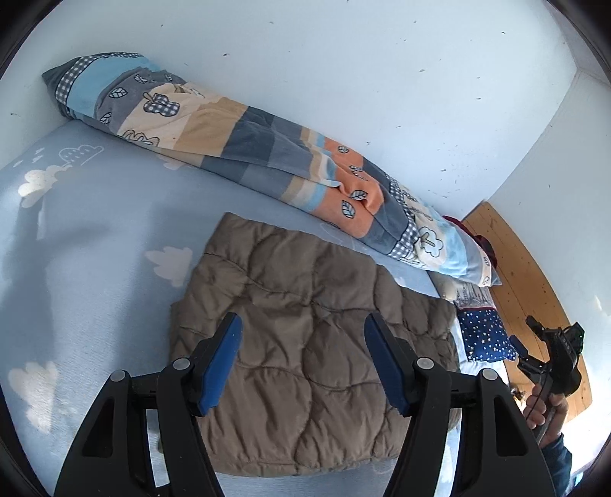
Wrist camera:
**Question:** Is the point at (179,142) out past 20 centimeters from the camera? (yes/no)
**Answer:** Yes

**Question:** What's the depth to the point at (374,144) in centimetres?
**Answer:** About 96.9 centimeters

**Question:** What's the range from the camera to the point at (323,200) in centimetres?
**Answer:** About 61.1 centimeters

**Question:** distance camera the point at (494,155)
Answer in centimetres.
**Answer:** About 93.3 centimeters

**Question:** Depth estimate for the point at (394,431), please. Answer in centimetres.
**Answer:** About 21.1 centimeters

